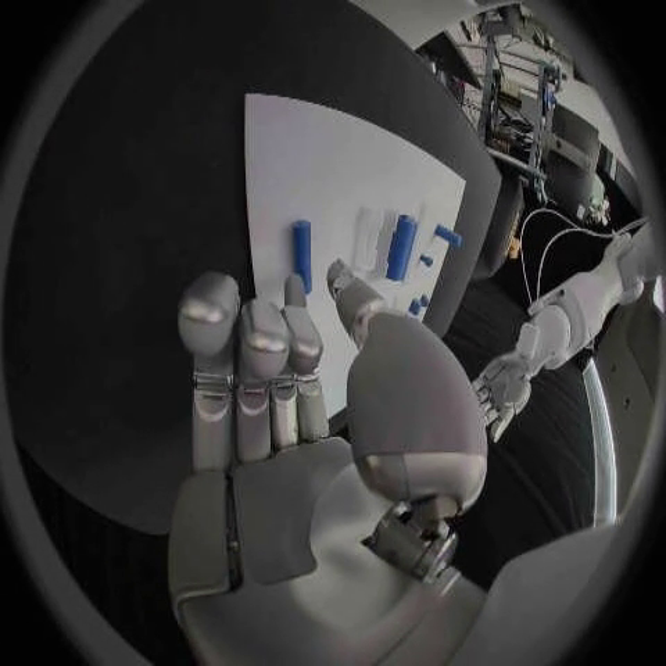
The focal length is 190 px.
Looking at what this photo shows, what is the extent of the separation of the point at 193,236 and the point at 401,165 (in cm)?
20.3

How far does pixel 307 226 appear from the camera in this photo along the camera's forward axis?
13.0 cm

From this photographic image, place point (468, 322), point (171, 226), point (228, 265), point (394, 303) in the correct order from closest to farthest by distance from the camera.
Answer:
point (171, 226)
point (228, 265)
point (394, 303)
point (468, 322)

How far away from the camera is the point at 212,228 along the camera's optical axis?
0.11 meters

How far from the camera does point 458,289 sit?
55.0cm

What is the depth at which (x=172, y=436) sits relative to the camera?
16.2 centimetres

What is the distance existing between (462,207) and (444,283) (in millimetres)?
171

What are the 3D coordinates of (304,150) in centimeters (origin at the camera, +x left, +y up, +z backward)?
(1.6, 10.6, -11.1)

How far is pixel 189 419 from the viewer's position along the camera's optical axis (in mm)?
170

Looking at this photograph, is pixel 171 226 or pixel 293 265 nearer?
pixel 171 226

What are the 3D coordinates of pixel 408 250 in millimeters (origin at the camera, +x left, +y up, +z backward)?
(-90, 73, -187)

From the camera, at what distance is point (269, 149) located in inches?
3.86

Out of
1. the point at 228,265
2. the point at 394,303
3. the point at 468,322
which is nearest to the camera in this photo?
the point at 228,265

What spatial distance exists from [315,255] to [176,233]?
4.49 inches

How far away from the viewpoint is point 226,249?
0.12m

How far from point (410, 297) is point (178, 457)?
0.41 meters

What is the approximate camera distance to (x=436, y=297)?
42.6 centimetres

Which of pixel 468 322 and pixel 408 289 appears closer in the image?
pixel 408 289

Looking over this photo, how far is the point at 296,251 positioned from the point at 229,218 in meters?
0.05

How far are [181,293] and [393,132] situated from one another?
22.5 centimetres

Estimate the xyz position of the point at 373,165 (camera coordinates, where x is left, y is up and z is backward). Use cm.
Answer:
(-4.4, 12.6, -14.6)

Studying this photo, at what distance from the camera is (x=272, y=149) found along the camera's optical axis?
0.10 meters

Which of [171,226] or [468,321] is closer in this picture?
[171,226]
